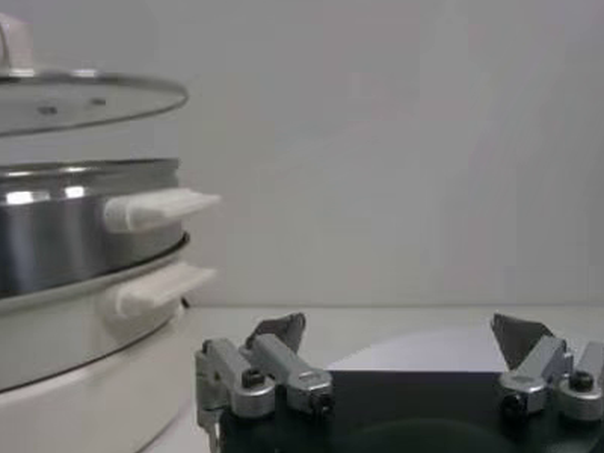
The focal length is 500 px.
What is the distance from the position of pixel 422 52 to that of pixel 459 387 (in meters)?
0.54

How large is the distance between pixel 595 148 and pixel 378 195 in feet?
0.94

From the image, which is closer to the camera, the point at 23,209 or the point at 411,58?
the point at 23,209

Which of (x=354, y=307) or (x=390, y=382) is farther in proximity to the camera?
(x=354, y=307)

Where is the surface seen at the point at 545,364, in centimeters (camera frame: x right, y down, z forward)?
(8.1, 4.6, 15.5)

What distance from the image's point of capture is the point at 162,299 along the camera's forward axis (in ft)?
1.16

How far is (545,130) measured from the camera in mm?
584

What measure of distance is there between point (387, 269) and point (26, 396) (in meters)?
0.45

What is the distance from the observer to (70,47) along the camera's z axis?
2.407 ft

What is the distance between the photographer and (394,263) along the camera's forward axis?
668 mm

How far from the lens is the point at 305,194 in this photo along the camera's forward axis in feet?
2.24

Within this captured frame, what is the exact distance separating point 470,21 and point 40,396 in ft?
1.87

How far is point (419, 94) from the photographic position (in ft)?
2.02

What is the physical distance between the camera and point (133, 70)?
713 millimetres

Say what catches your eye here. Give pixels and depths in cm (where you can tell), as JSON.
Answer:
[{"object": "cover", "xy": [32, 97]}, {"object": "steamer", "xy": [9, 239], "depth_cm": 31.7}]

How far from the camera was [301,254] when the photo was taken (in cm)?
70.1

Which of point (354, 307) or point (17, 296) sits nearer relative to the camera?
point (17, 296)

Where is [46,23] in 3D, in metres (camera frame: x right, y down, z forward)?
(-0.352, -0.284, 0.736)
